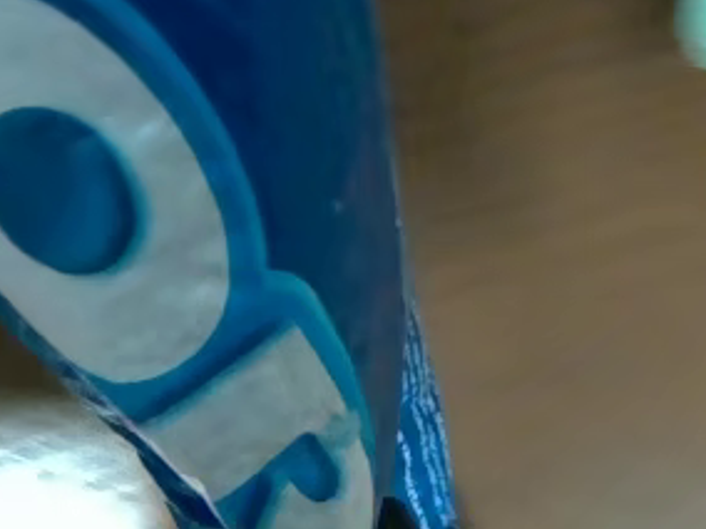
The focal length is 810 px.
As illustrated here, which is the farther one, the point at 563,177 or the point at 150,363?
the point at 563,177

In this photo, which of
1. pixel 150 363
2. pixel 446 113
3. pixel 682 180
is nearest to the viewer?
pixel 150 363

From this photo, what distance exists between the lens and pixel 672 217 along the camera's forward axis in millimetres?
145

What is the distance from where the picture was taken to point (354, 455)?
0.247 feet

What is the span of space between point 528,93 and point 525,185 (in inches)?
0.55

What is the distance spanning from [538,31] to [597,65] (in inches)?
0.53

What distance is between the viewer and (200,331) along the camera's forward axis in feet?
0.227

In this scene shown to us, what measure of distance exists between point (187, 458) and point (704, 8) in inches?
4.08

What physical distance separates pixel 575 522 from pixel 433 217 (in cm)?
7.3

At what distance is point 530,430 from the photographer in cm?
14.3

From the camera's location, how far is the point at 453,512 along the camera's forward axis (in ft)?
0.458

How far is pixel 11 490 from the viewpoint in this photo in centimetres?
10.0

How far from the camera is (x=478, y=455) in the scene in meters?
0.139

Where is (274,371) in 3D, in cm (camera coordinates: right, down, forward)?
(-0.7, 1.0, 7.2)

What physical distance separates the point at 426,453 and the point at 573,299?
36 millimetres

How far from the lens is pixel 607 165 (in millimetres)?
134

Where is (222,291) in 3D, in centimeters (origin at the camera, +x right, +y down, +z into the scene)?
(-1.1, 0.2, 6.9)

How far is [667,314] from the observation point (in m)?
0.152

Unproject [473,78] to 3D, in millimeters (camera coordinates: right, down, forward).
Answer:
(17, -27, 117)

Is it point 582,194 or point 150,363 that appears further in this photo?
point 582,194

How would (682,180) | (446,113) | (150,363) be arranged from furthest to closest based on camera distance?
1. (682,180)
2. (446,113)
3. (150,363)

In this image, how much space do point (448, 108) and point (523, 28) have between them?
0.054ft
